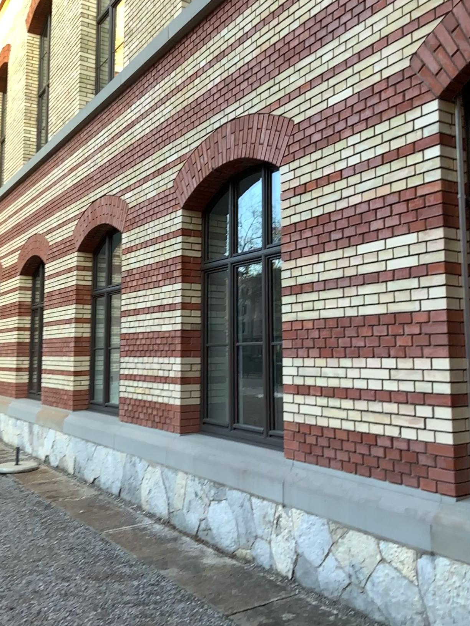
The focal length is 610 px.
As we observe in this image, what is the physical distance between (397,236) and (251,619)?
256 cm

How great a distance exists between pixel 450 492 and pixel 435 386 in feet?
2.01

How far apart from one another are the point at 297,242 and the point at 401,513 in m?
2.09

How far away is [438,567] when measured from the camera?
3429 mm

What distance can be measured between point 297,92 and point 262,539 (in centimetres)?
347

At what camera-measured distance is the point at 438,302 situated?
3672mm

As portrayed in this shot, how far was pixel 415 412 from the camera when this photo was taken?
12.3ft

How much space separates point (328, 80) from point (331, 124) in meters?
0.34

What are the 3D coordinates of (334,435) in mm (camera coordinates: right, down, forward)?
(695, 850, 4293)

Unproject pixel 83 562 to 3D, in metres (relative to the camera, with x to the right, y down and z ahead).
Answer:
(-1.17, 1.93, 4.84)

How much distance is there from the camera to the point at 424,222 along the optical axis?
372 cm

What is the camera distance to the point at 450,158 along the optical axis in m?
3.71

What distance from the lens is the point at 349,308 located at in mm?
4206

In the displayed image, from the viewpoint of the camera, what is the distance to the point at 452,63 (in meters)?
3.51

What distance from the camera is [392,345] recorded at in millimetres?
3884

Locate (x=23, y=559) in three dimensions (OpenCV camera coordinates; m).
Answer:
(-1.65, 1.91, 4.86)

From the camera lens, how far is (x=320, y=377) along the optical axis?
175 inches

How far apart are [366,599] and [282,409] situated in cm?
145
